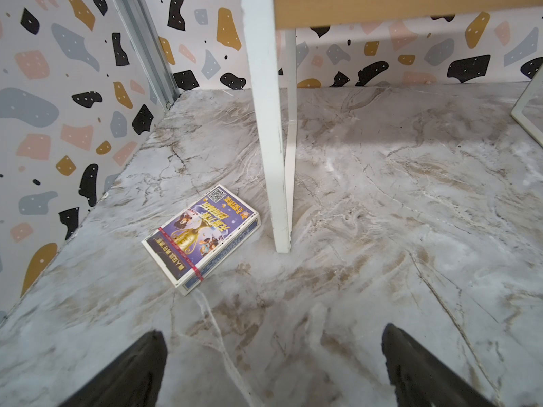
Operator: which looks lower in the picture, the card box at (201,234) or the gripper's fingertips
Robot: The gripper's fingertips
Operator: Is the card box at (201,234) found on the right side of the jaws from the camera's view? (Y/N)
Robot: N
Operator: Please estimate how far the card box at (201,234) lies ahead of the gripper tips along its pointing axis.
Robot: Approx. 0.105 metres
